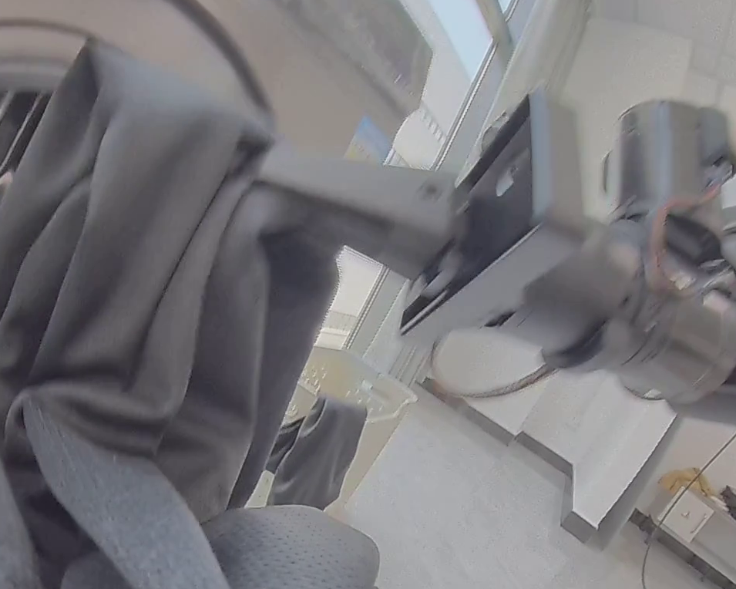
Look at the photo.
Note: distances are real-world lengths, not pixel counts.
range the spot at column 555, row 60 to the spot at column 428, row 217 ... 102.6 inches.
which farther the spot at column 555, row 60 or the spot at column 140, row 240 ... The spot at column 555, row 60.
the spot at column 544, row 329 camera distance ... 5.4 inches.
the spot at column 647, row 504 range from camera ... 78.6 inches.
